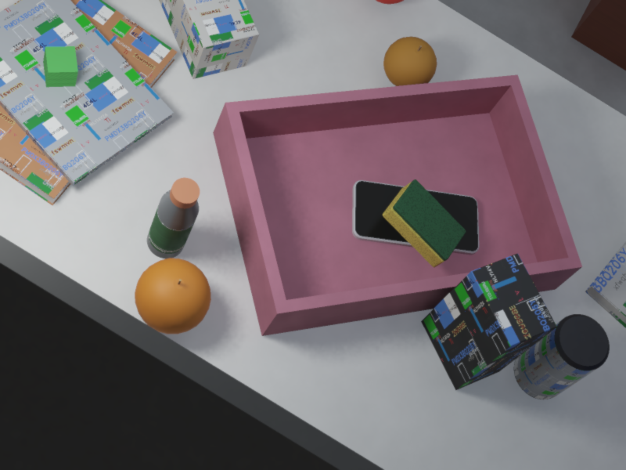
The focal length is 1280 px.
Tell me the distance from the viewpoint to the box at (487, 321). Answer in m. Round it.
It's roughly 1.4 m from the lens.
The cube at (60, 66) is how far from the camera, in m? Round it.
It's about 1.4 m away.
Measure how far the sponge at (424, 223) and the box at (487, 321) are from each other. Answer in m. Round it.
About 0.2 m.
